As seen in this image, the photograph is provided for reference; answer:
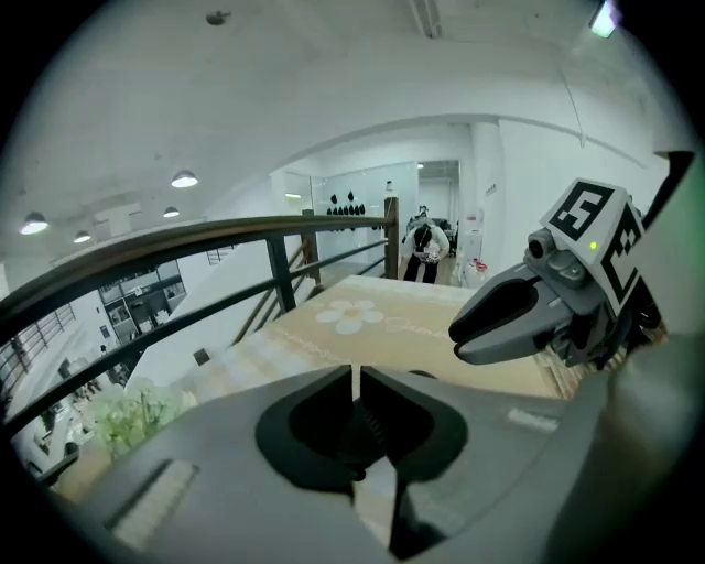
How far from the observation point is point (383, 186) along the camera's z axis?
3427mm

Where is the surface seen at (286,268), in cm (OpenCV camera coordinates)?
(-26.5, -6.2, 62.3)

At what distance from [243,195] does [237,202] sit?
345 mm

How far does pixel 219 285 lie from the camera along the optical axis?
154.1cm

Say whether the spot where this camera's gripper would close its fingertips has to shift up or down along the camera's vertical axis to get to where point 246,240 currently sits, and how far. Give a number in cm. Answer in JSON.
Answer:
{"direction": "up", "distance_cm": 19.0}

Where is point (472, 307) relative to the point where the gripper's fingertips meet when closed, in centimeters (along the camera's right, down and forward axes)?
(11.4, -2.9, 4.1)

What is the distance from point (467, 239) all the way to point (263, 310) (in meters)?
3.177

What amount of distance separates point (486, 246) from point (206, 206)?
6.575 metres

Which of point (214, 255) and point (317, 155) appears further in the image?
point (214, 255)

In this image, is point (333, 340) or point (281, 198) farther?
point (281, 198)

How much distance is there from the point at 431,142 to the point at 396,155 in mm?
778

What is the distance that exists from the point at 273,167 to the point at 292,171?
0.882 meters

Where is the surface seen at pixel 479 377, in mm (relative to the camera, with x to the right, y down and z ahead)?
(204, 152, 212)

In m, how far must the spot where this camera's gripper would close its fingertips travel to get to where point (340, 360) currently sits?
0.197

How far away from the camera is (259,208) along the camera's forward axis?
3.136 m

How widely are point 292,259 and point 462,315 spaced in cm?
260.8

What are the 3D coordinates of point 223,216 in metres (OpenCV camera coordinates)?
(-3.632, -1.874, 3.703)

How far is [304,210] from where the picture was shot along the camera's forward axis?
2.441m

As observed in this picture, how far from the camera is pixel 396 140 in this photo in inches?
107.44

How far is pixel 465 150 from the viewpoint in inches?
92.15

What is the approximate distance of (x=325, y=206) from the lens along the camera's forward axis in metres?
4.144

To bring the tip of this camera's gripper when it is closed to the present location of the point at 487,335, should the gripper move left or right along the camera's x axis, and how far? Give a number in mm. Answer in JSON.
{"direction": "right", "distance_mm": 103}

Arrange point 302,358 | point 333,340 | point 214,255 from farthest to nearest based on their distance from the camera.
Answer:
point 214,255 > point 333,340 > point 302,358

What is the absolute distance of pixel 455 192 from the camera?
3.383 meters

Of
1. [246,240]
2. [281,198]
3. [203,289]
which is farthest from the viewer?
[281,198]

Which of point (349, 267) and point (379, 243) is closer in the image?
point (379, 243)

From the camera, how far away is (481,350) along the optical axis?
0.368 feet
